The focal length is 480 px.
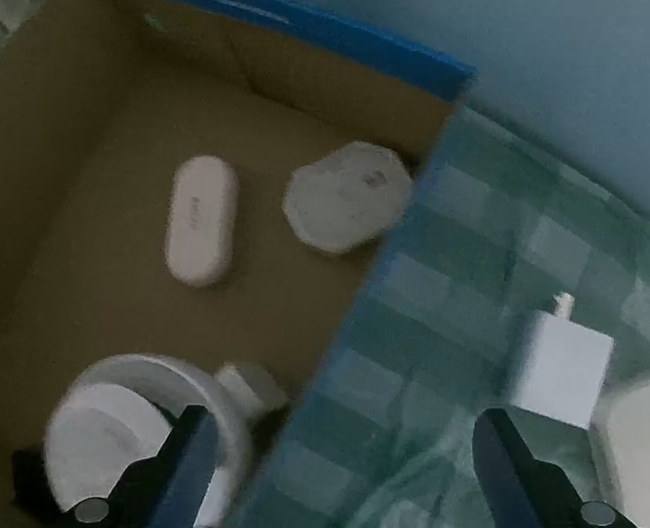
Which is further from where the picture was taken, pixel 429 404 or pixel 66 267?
pixel 66 267

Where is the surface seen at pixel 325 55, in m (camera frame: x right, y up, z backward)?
(0.000, 0.094, -0.202)

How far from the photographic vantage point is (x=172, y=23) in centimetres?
24.2

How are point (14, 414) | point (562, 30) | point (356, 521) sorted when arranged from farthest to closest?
point (14, 414) → point (356, 521) → point (562, 30)

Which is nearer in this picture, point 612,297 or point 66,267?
point 612,297

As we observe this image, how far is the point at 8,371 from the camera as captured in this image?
10.79 inches

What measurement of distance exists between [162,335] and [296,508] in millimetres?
125

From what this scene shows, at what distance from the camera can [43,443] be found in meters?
0.262

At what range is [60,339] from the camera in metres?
0.274

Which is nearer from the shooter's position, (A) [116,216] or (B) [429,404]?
(B) [429,404]

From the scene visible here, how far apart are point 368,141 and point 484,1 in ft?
0.343

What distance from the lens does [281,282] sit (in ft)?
0.876

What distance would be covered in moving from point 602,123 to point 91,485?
282mm

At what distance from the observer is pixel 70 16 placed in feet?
0.731

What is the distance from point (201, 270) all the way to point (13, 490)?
0.189 meters

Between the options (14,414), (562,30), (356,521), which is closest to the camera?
(562,30)

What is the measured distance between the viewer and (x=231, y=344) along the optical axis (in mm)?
263

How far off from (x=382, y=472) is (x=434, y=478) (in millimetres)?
29

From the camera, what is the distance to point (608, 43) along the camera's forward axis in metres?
0.171

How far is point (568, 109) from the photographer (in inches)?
9.01

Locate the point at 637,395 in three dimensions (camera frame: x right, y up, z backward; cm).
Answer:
(16.5, -6.7, -20.8)

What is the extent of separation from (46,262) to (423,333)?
24.7 cm

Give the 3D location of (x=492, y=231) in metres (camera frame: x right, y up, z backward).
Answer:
(0.094, 0.019, -0.259)
